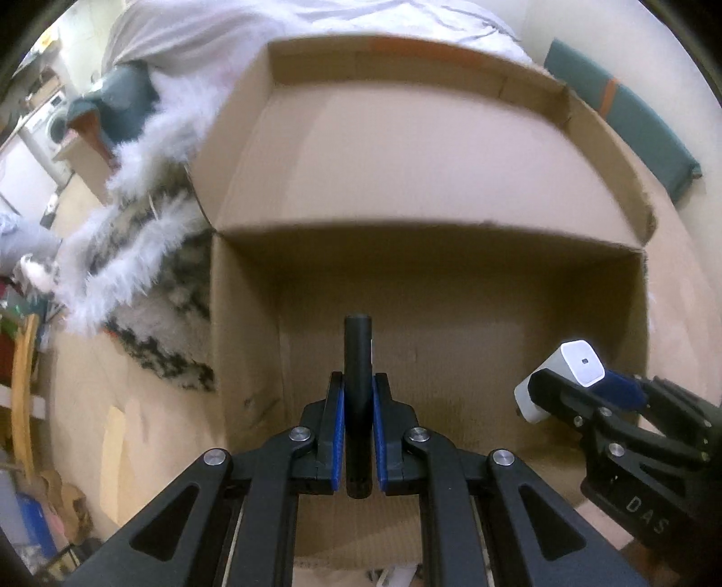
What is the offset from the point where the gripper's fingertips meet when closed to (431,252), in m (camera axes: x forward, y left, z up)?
(0.029, -0.044, 0.067)

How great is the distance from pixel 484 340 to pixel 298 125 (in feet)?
0.700

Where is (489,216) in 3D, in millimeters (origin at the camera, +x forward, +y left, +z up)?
(117, -62, 43)

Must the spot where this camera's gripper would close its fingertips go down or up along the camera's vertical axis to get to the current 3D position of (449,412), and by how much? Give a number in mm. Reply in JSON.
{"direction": "down", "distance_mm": 52}

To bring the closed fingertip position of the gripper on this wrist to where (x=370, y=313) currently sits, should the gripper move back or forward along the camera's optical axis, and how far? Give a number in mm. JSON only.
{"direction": "forward", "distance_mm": 83}

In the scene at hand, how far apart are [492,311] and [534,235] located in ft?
0.351

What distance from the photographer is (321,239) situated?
0.130 metres

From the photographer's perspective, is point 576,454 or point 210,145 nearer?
point 210,145

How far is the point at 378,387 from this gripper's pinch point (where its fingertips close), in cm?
2.3

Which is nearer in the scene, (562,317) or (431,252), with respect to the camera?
(431,252)

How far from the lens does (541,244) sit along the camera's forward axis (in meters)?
0.132

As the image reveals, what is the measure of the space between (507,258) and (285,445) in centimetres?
17.4

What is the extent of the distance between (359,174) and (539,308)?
0.669 ft

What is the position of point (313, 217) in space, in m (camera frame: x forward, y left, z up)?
(0.112, 0.019, 0.037)

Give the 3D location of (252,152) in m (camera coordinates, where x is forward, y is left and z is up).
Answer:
(0.133, 0.060, 0.088)

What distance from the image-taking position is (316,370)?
0.689 ft

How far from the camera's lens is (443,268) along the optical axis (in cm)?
21.1

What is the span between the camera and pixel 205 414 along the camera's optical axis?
0.694 feet

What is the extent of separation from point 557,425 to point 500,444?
74 millimetres

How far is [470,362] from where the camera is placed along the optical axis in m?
0.214

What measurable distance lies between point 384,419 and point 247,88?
198 mm

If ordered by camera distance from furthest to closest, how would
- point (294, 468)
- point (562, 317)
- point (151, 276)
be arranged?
point (562, 317) > point (151, 276) > point (294, 468)

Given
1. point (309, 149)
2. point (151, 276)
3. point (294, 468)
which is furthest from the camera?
point (151, 276)

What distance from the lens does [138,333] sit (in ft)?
0.546

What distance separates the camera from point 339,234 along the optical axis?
0.407ft

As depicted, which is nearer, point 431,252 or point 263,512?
point 263,512

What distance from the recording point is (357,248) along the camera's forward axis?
0.482 feet
